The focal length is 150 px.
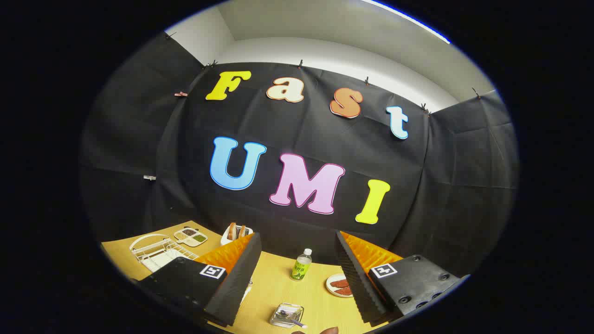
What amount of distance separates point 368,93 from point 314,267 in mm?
1224

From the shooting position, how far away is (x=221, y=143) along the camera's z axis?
0.782m

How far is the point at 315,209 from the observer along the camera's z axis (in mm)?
763

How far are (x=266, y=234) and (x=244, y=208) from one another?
0.200 meters

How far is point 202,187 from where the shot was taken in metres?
0.782

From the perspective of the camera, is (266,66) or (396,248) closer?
(396,248)

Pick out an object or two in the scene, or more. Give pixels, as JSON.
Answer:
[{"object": "white dish rack", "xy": [152, 247]}, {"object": "spoon", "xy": [291, 317]}]

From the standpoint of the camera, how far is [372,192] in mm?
766

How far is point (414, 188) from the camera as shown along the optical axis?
767 millimetres

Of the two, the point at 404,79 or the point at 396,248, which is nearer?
the point at 396,248

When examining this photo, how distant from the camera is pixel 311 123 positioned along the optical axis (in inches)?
31.07

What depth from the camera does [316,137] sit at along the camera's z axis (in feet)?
2.573

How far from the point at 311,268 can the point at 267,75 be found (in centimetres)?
135.0

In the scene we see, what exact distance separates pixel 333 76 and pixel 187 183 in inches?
49.63

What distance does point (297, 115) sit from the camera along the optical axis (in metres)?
0.794

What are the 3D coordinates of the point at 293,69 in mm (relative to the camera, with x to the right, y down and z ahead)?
(-54, -826, 819)

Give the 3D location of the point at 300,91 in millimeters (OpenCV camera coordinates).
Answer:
(-7, -577, 810)
